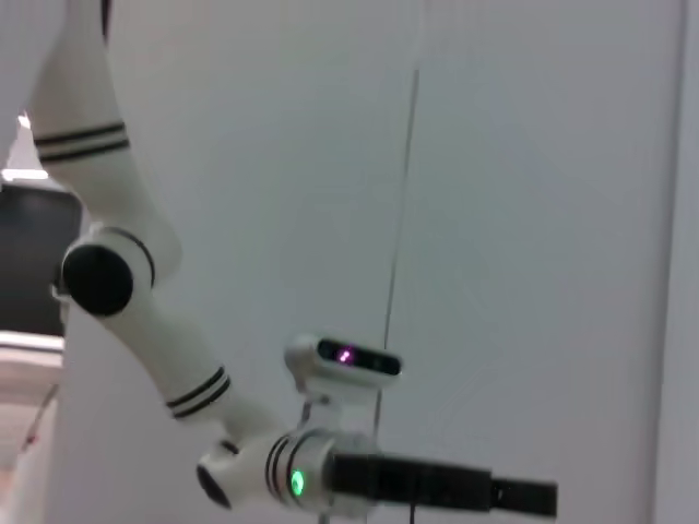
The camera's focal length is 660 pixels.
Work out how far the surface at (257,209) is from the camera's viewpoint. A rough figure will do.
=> It's about 81 centimeters away.
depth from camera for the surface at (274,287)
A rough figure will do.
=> Maybe 81 centimeters.
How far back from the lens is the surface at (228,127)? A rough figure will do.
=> About 80 centimeters.
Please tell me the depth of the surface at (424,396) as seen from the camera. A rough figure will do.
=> That's 84 centimeters.
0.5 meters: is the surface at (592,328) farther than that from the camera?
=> Yes.
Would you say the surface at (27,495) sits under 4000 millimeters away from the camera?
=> Yes.
